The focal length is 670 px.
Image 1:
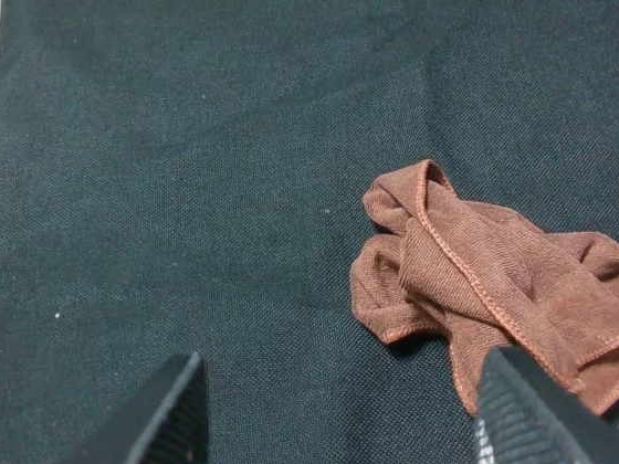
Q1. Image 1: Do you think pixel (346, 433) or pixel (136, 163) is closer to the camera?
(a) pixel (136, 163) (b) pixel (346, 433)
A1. b

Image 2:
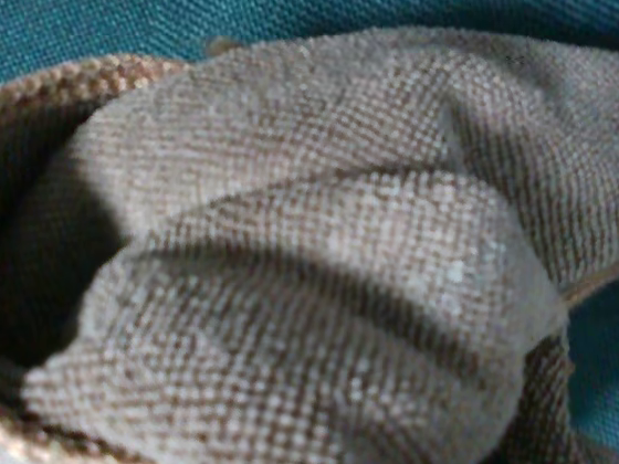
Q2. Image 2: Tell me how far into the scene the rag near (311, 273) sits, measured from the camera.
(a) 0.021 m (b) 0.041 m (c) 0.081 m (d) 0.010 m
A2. c

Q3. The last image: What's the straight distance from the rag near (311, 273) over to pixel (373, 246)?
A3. 0.008 m

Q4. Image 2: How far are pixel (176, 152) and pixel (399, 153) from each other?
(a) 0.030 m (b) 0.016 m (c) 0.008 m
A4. a

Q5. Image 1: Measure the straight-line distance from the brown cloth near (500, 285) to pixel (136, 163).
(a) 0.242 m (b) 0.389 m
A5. a

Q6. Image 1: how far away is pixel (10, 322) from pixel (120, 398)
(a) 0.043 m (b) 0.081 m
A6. b

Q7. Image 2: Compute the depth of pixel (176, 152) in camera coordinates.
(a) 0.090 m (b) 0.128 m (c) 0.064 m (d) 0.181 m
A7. a

